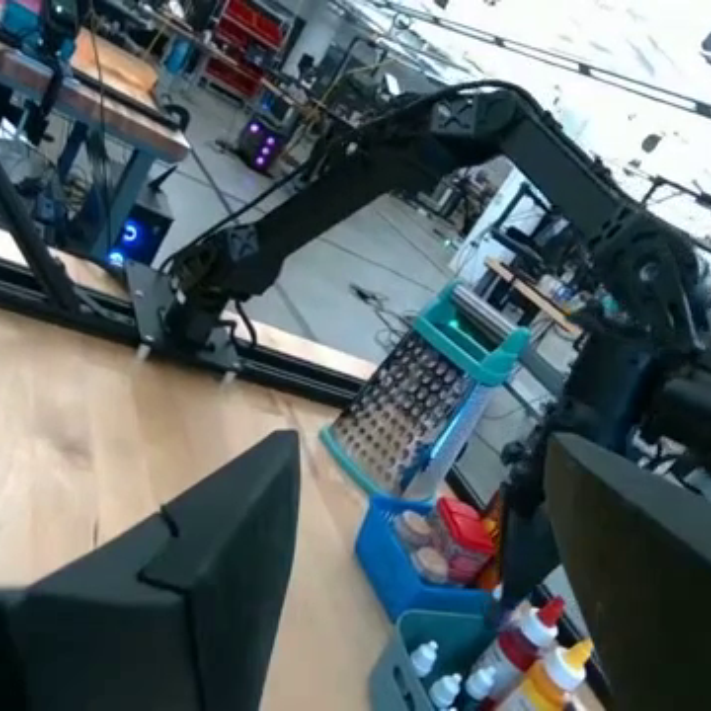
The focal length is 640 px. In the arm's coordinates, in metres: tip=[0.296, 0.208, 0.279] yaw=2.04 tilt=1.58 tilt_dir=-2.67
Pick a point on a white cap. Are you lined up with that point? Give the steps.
White cap: pixel (423, 654)
Where the gripper would land, going straight down: below the picture
Offset right in the picture ≈ 0.180 m
Offset up in the picture ≈ 0.274 m
Picture right, in the arm's axes = (cos(yaw), sin(yaw)) = (cos(2.04), sin(2.04)) = (-0.452, 0.892)
Picture up, in the arm's axes = (-sin(yaw), cos(yaw)) = (-0.892, -0.452)
Move = offset right × picture right + offset up × picture up = 0.180 × (-0.452, 0.892) + 0.274 × (-0.892, -0.452) = (-0.326, 0.037) m
Goal = tip + move = (0.296, 0.208) + (-0.326, 0.037) = (-0.030, 0.245) m
Length of the move = √((-0.326)² + 0.037²) = 0.328 m
Lined up (within 0.02 m)? 0.328 ≥ 0.02, so no
